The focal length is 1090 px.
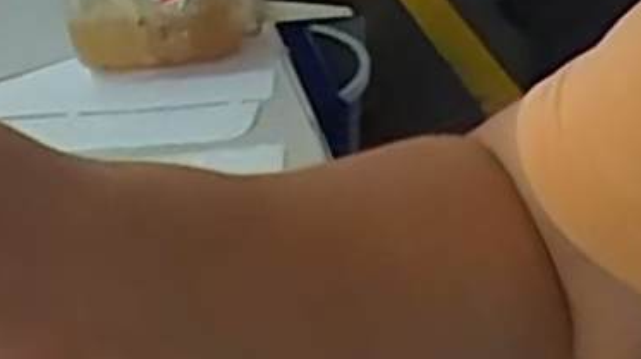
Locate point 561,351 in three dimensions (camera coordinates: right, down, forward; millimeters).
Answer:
(66, 47, 308)

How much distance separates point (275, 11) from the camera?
65.1 centimetres

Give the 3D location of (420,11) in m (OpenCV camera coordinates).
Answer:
(0.171, -0.293, 1.916)

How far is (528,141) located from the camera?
306 millimetres

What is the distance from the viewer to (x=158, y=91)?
2.097 feet

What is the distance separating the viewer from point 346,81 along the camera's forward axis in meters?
1.629

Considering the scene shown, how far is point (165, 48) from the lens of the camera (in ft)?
2.086

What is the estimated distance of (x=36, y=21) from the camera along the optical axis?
0.829 metres

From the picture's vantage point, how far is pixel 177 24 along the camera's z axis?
0.624 m

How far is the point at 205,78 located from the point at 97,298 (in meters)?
0.493

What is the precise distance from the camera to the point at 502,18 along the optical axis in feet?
2.907

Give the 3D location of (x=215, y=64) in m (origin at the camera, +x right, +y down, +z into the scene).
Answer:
(-0.063, -0.069, 0.652)

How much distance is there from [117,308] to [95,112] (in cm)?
47.5

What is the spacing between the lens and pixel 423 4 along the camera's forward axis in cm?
191.1
